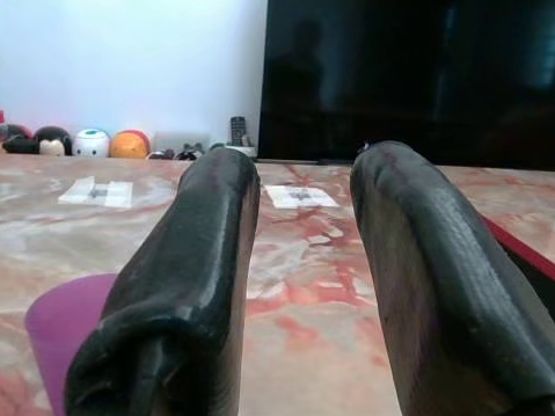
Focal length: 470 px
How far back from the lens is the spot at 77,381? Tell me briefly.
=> Close to 65 millimeters.
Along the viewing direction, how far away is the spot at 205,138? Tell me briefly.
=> 1480 millimeters.
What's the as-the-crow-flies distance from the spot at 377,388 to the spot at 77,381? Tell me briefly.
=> roughly 302 millimeters
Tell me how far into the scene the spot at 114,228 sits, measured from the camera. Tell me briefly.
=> Roughly 564 millimeters from the viewpoint.
